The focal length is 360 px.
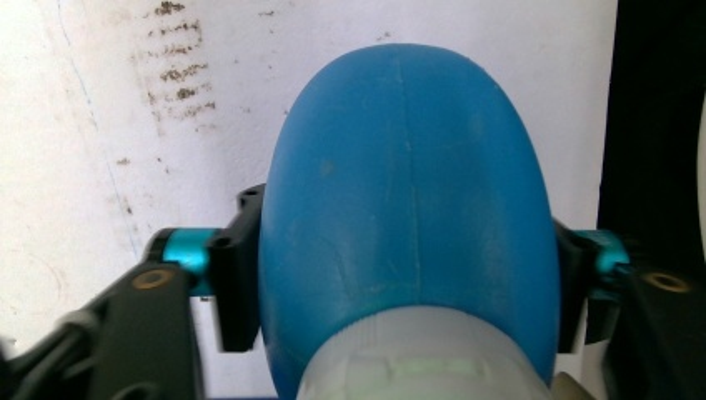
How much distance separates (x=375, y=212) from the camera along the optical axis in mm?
71

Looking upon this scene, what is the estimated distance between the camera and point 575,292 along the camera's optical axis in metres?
0.09

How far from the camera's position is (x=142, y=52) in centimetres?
20.3

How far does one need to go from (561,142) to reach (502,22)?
76mm

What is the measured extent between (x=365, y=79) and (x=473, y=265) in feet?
0.15

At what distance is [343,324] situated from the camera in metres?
0.07

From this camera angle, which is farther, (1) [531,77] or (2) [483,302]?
(1) [531,77]

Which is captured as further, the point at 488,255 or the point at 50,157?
the point at 50,157

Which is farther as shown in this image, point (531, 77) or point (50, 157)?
point (50, 157)

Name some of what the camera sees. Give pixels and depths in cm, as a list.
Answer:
- blue bottle (408, 217): 7.1 cm

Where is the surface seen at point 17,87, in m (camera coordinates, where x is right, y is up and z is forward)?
(-0.198, 0.066, 0.212)

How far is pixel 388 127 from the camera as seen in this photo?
0.251ft

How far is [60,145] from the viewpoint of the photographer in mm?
221

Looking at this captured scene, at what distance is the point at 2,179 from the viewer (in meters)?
0.23

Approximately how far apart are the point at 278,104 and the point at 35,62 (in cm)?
14.2

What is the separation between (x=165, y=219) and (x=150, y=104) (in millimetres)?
72

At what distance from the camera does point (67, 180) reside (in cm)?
22.7

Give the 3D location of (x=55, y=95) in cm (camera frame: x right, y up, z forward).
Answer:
(-17.6, 6.2, 21.2)
